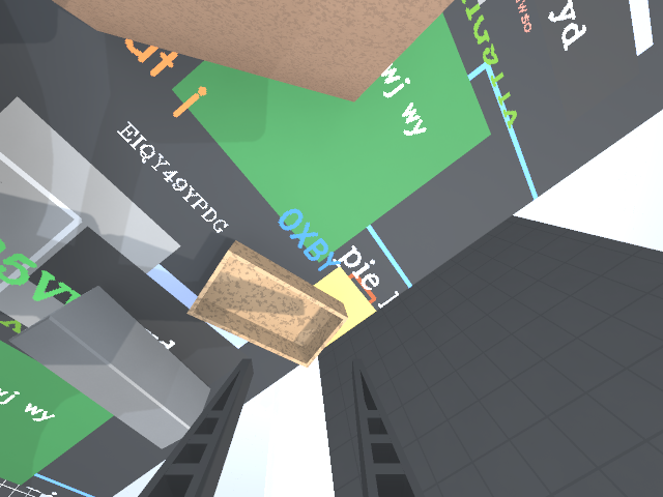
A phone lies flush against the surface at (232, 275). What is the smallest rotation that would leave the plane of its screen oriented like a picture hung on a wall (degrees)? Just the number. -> 90
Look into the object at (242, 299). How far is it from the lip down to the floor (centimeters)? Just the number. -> 1.4
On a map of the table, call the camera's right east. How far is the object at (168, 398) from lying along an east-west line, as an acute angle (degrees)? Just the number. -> 62
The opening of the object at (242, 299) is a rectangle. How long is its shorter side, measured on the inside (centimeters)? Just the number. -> 3.7
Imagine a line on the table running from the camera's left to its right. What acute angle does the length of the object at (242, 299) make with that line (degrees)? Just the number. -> 37
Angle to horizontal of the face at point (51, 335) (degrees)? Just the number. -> 0
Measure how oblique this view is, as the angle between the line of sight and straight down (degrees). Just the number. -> 21
